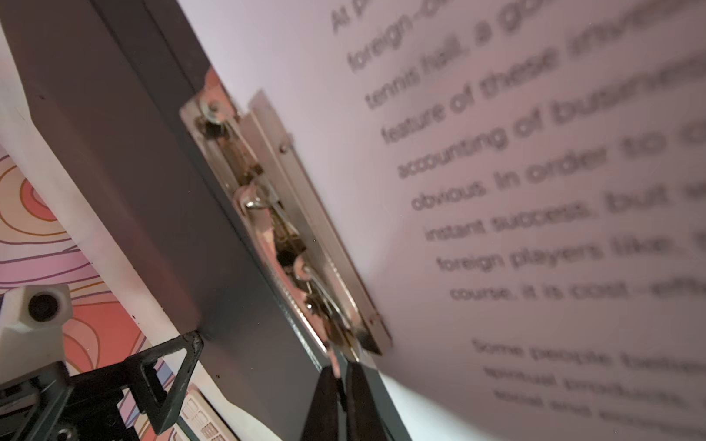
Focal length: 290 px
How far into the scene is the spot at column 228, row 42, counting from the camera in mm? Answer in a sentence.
The distance between the lens and the spot at column 228, row 42 is 63 millimeters.
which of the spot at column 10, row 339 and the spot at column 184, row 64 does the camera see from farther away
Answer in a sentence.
Comparing the spot at column 184, row 64 and the spot at column 10, row 339, the more distant object is the spot at column 10, row 339.
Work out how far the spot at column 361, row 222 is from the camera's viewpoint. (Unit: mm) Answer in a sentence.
The estimated depth of the spot at column 361, row 222 from the camera is 73 millimeters.
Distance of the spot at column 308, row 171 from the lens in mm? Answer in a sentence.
The distance from the camera to the spot at column 308, row 171 is 74 millimeters.
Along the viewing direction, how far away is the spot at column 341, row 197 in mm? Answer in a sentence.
Along the camera's viewing axis, the spot at column 341, row 197 is 72 millimeters out.
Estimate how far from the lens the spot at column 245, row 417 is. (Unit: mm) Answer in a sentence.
Measured from the camera, the spot at column 245, row 417 is 310 millimeters away.
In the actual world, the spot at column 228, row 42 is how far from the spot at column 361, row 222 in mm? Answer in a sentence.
Between the spot at column 228, row 42 and the spot at column 361, row 222, the distance is 49 millimeters.
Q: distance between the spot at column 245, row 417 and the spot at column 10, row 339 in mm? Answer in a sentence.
A string stretched from the spot at column 245, row 417 to the spot at column 10, row 339 would measure 207 millimeters.
